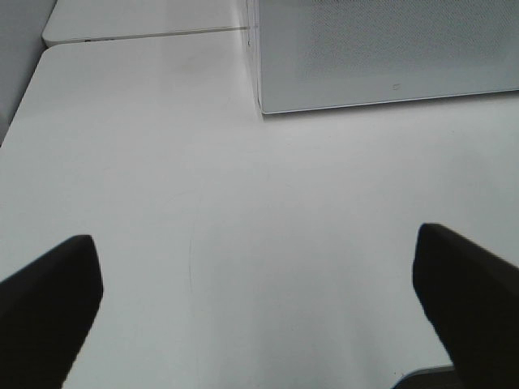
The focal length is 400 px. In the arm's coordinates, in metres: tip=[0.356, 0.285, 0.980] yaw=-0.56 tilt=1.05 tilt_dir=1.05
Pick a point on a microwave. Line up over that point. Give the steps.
Microwave: pixel (323, 53)
Where the gripper would land: below the picture
Gap right in the picture ≈ 0.067 m
Gap up in the picture ≈ 0.344 m
Picture right, in the arm's axes = (cos(yaw), sin(yaw)) = (cos(-0.56), sin(-0.56)) = (0.847, -0.531)
Picture up, in the arm's axes = (-sin(yaw), cos(yaw)) = (0.531, 0.847)
Move = gap right × picture right + gap up × picture up = 0.067 × (0.847, -0.531) + 0.344 × (0.531, 0.847) = (0.239, 0.256) m
Target = tip + move = (0.356, 0.285) + (0.239, 0.256) = (0.595, 0.541) m
Distance to move = √(0.239² + 0.256²) = 0.350 m
Lined up already (within 0.02 m)? 0.350 ≥ 0.02, so no
